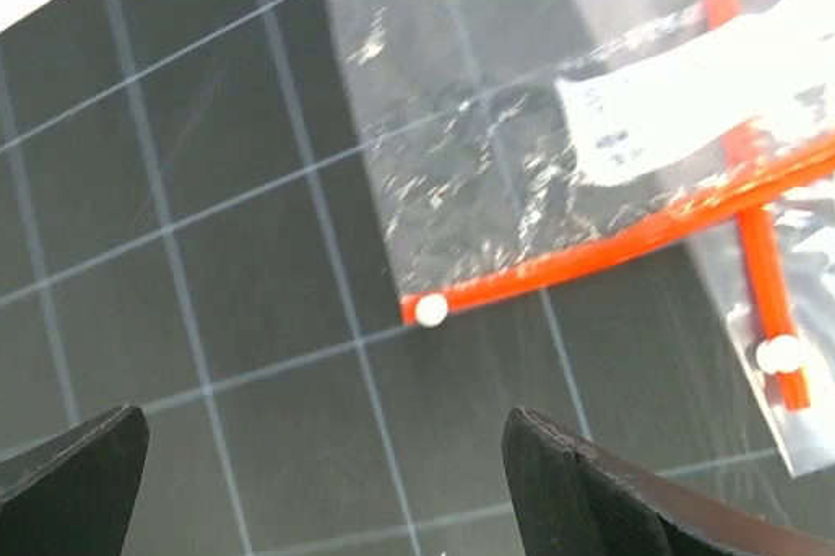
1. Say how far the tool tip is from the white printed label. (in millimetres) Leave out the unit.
264
